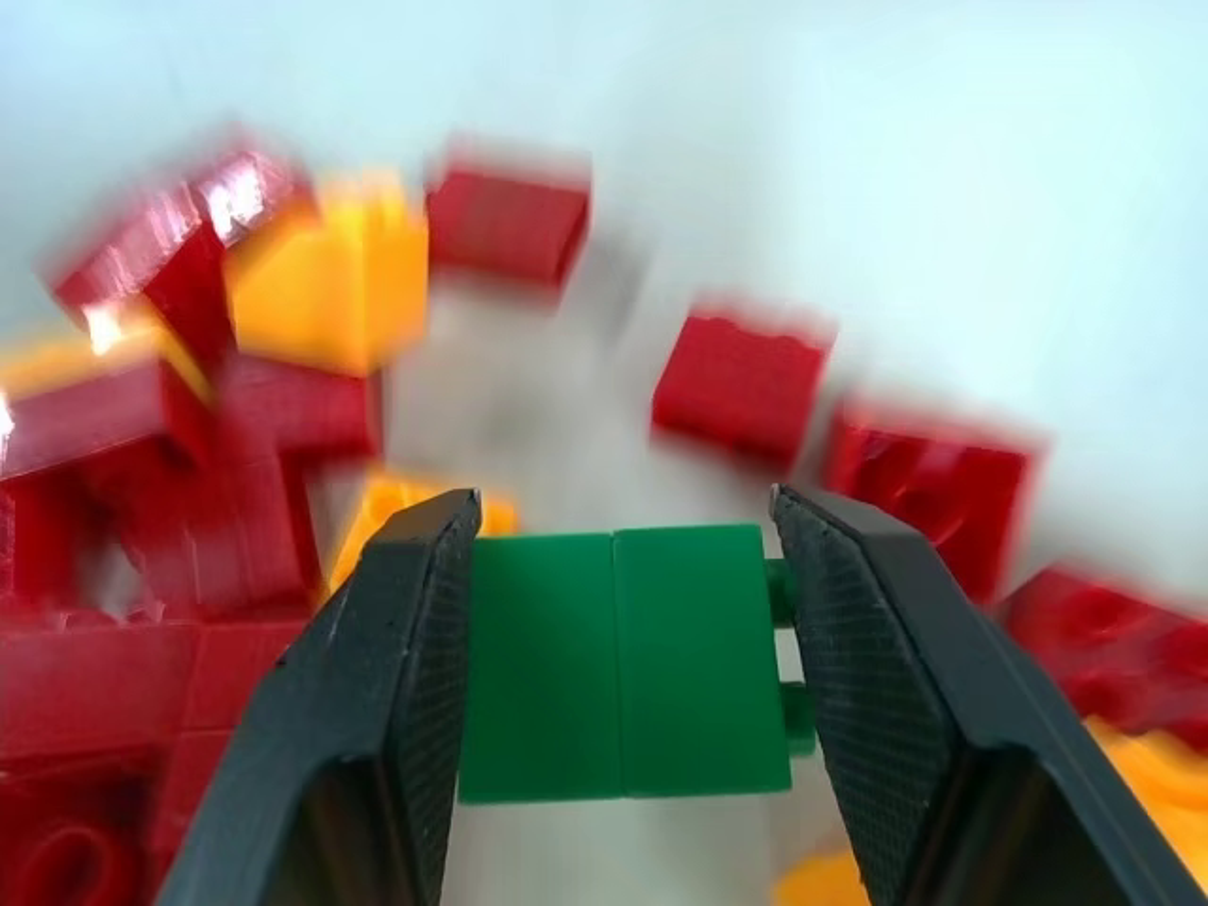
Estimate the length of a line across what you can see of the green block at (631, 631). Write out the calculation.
True span ≈ 3.2 cm
Endpoints: (627, 528), (638, 796)
Apparent span = √((638 - 627)² + (796 - 528)²) = 268 px
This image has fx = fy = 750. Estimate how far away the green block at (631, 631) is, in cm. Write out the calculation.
Distance = focal length × true span / apparent span = 750 × 3.2 / 268 = 9.0 cm
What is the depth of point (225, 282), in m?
0.159
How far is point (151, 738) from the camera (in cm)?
10.6
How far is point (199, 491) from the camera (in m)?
0.138
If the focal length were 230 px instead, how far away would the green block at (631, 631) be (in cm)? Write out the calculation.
Distance = focal length × true span / apparent span = 230 × 3.2 / 268 = 2.7 cm
